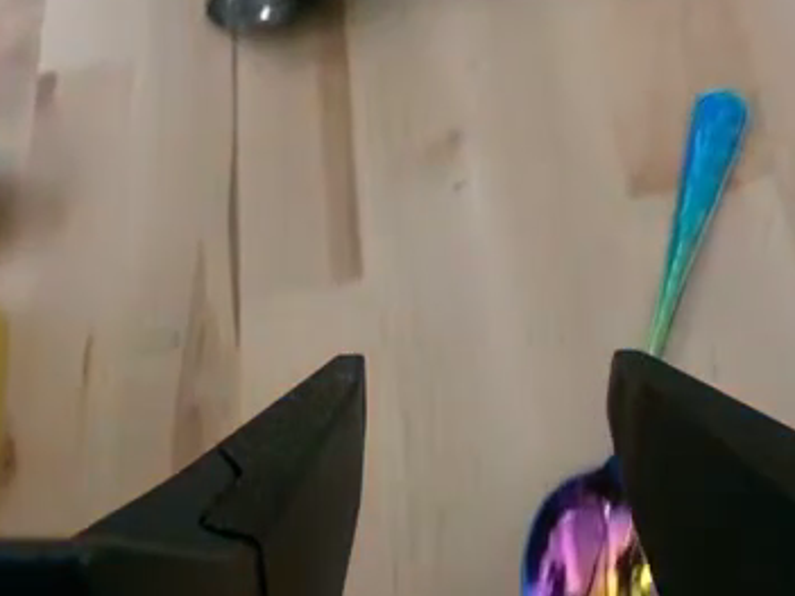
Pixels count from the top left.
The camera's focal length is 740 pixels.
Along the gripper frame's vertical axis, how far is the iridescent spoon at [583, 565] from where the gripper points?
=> You'd move 80 mm down.
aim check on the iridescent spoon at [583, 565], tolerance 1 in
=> no
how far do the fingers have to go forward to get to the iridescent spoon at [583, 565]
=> 49 mm more.
